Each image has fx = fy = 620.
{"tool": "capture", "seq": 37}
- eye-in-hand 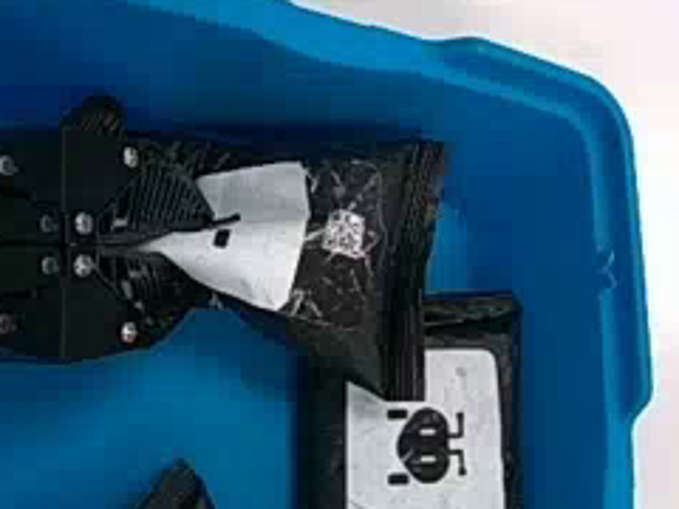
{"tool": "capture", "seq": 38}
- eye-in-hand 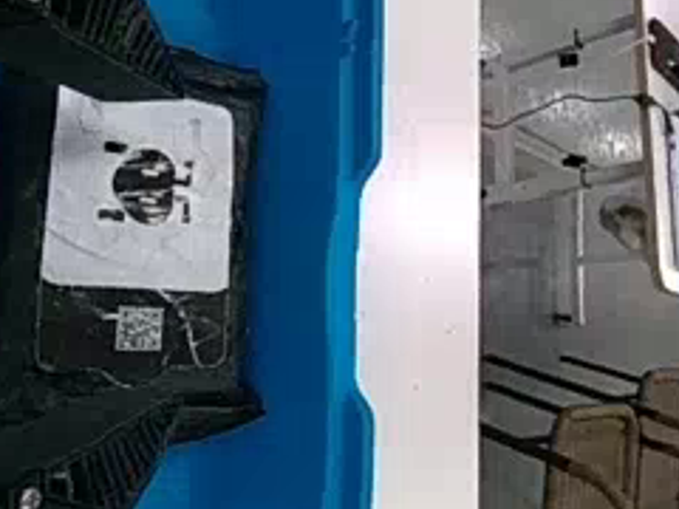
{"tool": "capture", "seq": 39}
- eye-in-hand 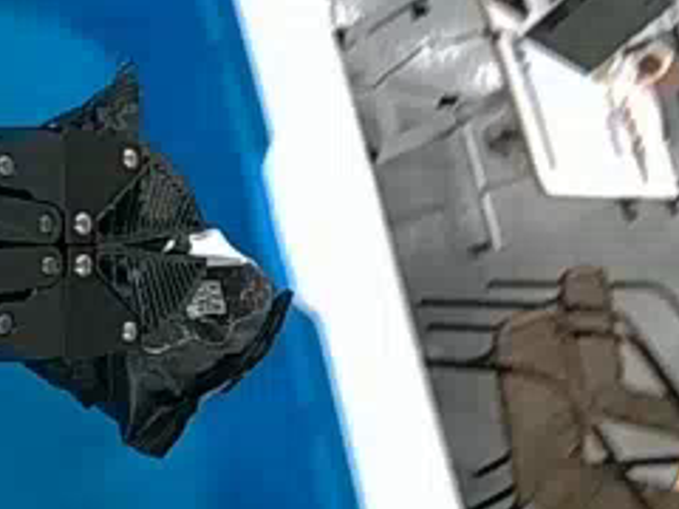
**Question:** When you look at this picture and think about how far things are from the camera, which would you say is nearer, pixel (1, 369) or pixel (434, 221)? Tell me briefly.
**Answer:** Looks like pixel (1, 369).

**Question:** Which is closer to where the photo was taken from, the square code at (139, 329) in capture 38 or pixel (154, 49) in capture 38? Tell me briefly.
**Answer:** Should be pixel (154, 49) in capture 38.

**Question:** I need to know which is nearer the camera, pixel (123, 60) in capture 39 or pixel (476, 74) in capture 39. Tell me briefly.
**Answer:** Pixel (123, 60) in capture 39 is nearer.

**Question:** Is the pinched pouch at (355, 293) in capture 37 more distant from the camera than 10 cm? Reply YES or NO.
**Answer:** YES

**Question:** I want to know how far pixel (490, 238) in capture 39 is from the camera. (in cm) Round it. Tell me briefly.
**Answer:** The camera is 221 cm from pixel (490, 238) in capture 39.

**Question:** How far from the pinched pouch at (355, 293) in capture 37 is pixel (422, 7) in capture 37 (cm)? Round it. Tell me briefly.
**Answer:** Estimated: 15 cm.

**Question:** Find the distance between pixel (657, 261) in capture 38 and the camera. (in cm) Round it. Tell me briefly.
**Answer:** Approximately 82 cm.

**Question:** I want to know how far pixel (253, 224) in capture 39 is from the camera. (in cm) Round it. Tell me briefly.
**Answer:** Estimated at 29 cm.

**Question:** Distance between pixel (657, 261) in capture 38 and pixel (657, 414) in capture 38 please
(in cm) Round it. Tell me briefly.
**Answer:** Approximately 71 cm.

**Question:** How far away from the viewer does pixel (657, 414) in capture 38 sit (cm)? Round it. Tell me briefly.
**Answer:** 136 cm, roughly.

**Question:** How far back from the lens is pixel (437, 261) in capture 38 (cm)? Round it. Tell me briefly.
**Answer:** 37 cm, roughly.

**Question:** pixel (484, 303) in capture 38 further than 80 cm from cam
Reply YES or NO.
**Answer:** YES

